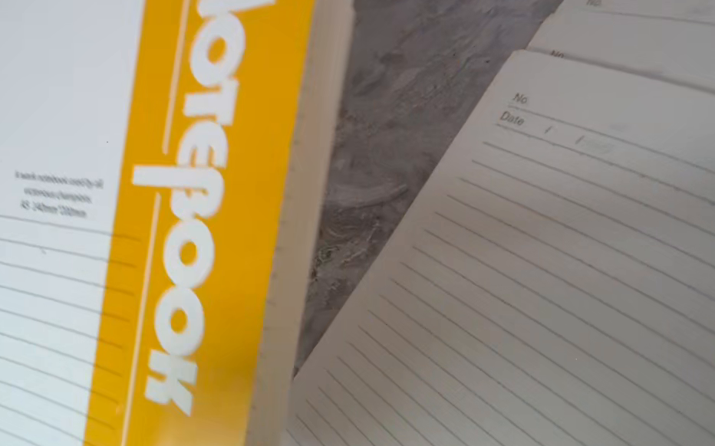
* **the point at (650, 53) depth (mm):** 261
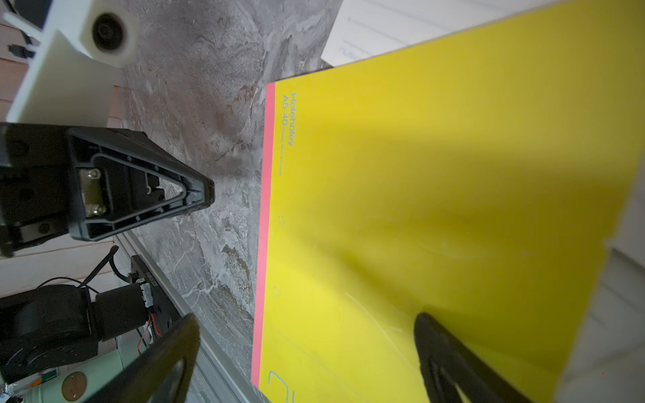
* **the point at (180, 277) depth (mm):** 290
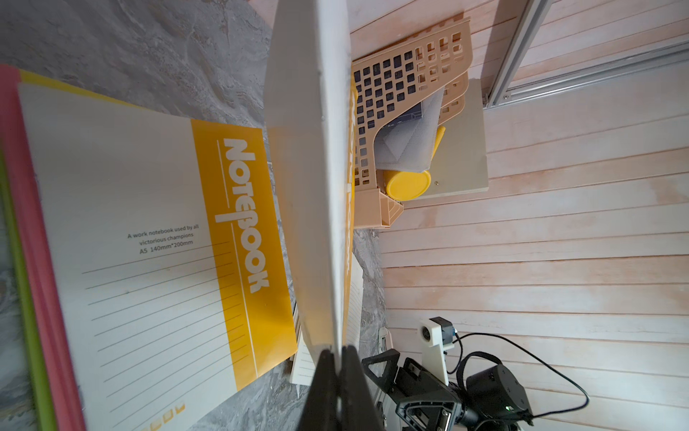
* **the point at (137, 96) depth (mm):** 181
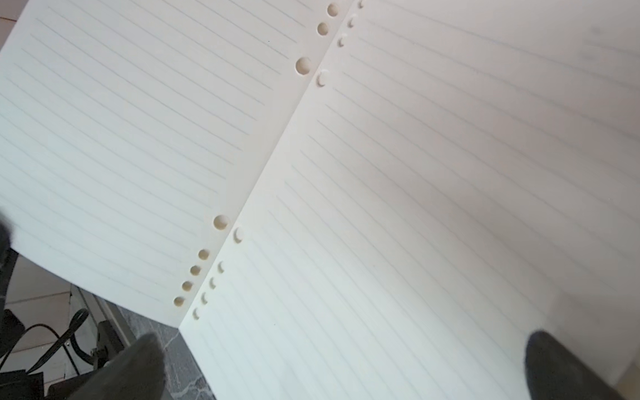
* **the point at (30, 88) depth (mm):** 181
